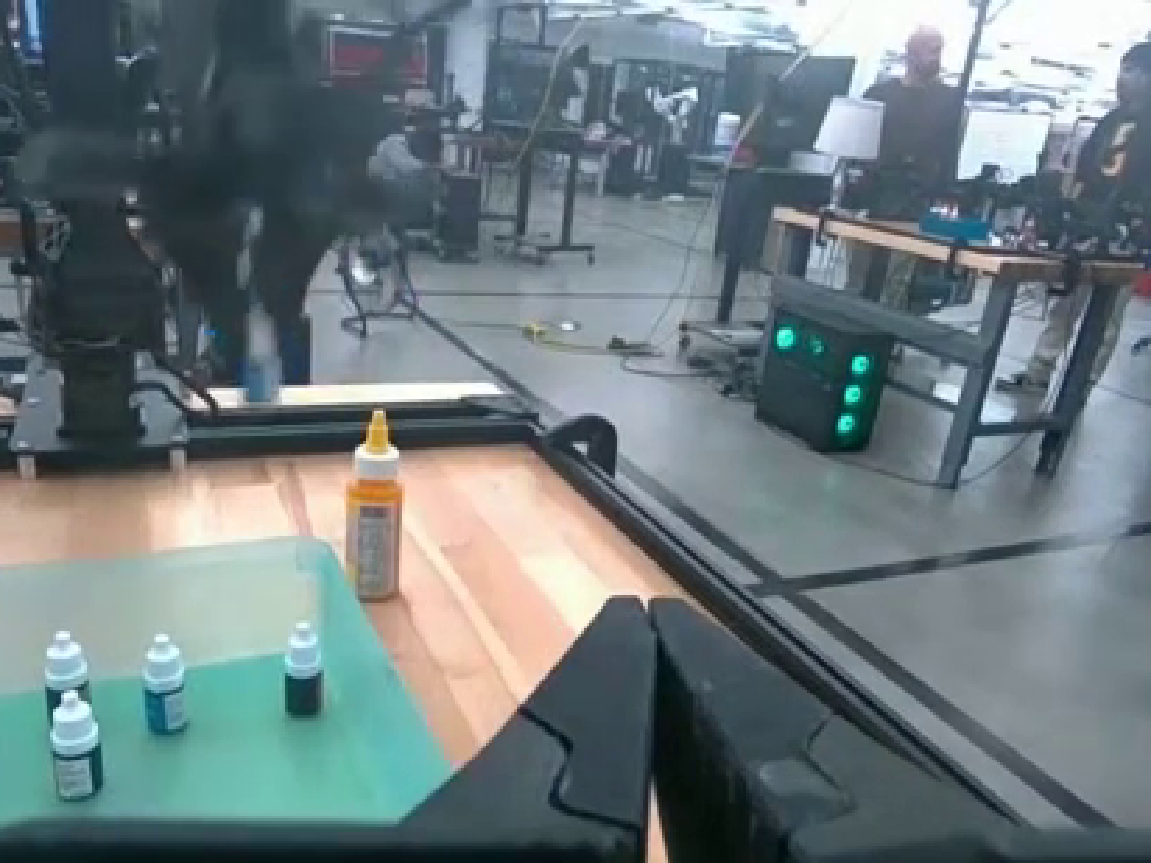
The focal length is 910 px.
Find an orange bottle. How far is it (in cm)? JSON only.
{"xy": [375, 509], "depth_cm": 56.4}
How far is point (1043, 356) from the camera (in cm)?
370.9
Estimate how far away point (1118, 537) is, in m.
3.015
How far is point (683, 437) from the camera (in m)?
3.568
